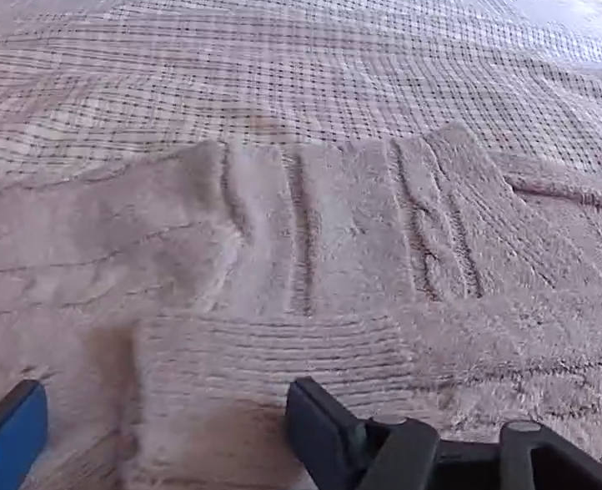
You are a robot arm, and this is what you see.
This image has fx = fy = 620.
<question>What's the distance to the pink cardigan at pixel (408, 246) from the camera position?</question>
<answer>0.244 metres</answer>
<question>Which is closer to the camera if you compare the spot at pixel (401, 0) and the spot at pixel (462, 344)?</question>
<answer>The spot at pixel (462, 344)</answer>
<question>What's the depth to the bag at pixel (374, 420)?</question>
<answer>Not in this picture</answer>
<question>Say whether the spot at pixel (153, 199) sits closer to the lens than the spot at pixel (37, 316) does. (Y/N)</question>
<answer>N</answer>
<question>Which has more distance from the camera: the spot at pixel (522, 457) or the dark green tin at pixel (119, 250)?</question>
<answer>No dark green tin in view</answer>
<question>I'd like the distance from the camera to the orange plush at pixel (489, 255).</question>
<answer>No orange plush visible</answer>
